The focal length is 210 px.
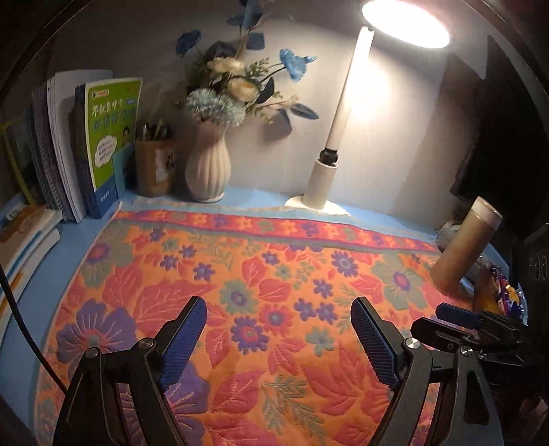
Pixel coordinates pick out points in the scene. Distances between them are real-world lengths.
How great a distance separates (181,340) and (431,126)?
0.644 meters

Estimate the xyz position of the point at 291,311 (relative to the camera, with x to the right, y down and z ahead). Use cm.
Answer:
(1.9, 8.3, 24.6)

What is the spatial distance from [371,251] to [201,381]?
1.134 ft

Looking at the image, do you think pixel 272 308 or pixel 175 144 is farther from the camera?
pixel 175 144

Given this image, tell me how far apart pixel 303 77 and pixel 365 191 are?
32.7 centimetres

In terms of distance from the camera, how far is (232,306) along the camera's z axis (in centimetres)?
23.5

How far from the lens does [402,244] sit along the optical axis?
0.411m

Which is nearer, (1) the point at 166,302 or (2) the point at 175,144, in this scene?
(1) the point at 166,302

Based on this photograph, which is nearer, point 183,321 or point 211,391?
point 183,321

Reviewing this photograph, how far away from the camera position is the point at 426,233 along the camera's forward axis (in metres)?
0.540

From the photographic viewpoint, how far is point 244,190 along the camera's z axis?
1.592 feet

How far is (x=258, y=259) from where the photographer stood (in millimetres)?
304

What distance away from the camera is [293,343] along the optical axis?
213mm

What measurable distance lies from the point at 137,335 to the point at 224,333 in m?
0.097

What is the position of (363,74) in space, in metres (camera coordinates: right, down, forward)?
(0.189, -0.362, 0.316)

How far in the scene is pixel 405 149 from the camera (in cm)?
43.0

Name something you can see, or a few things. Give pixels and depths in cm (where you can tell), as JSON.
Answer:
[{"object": "floral cloth", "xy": [275, 261], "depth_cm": 30.8}, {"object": "snacks", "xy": [499, 297]}, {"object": "tan bottle", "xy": [463, 247]}]

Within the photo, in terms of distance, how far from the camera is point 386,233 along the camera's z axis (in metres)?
0.423
